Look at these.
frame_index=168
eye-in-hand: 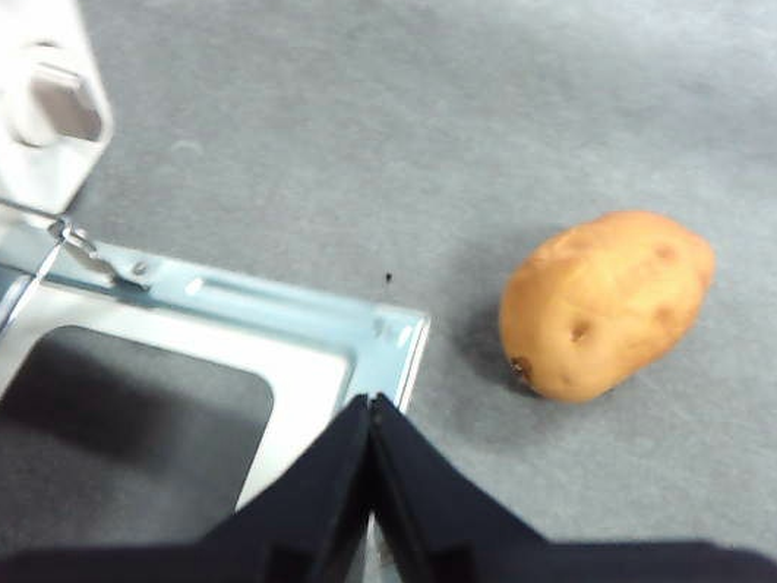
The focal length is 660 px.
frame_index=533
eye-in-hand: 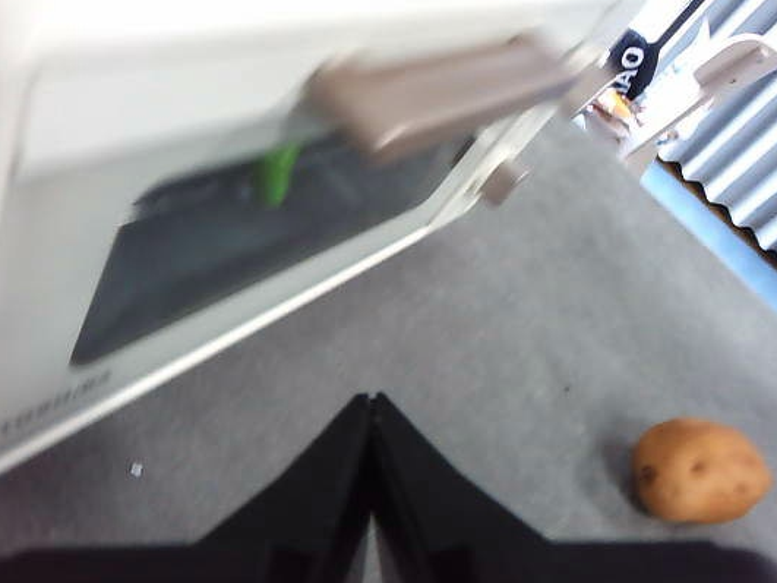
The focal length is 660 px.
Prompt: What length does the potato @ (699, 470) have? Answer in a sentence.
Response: At its longest, the potato @ (699, 470) measures roughly 3 inches.

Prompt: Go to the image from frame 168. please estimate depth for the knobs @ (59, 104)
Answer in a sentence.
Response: The picture puts the knobs @ (59, 104) at a depth of 9 inches.

